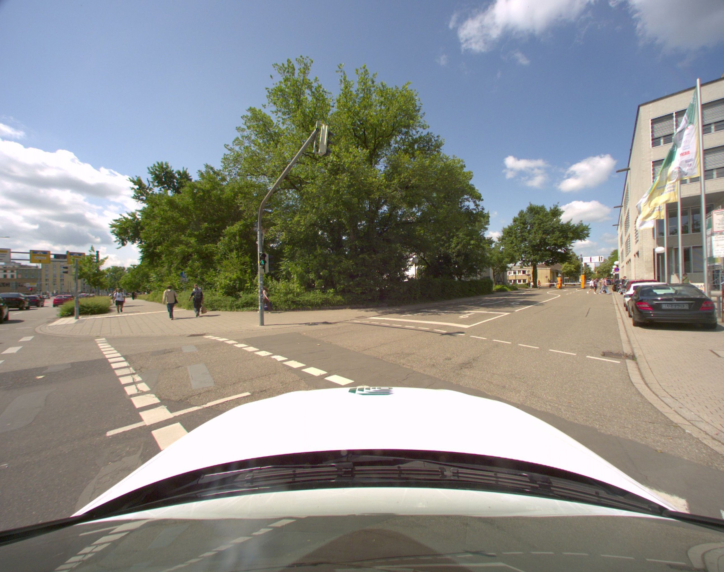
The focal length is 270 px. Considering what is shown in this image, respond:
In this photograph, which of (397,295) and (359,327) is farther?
(397,295)

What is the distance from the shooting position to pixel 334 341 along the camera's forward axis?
7.66m

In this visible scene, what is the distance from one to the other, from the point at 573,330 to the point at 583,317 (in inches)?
152

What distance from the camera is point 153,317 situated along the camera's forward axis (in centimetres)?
1515

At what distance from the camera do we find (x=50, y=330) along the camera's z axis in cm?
1191

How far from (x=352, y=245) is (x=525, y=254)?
50.9m

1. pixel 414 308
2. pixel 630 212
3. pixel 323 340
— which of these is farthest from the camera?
pixel 630 212

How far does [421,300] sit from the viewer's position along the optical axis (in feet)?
76.1

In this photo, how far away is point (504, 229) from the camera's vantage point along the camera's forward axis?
65876 millimetres

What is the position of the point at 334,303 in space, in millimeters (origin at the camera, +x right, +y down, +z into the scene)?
(-2181, 1248, 18119)

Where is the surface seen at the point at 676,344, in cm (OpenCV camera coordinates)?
(735, 141, 643)

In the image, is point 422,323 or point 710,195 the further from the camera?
point 710,195

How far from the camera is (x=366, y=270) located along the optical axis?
19.3 metres

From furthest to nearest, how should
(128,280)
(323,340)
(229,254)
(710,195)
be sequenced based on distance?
(128,280)
(710,195)
(229,254)
(323,340)

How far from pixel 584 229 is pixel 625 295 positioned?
189 ft

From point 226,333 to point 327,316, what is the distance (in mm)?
5473

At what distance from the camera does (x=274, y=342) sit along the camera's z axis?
7.65 meters

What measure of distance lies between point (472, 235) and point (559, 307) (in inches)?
613

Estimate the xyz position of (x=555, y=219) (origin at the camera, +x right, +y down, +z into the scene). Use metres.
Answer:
(36.84, -12.45, 52.93)

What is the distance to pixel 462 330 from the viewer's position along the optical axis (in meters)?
8.83

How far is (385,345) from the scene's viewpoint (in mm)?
7058

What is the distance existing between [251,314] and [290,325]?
5.17m

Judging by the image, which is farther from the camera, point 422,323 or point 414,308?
point 414,308
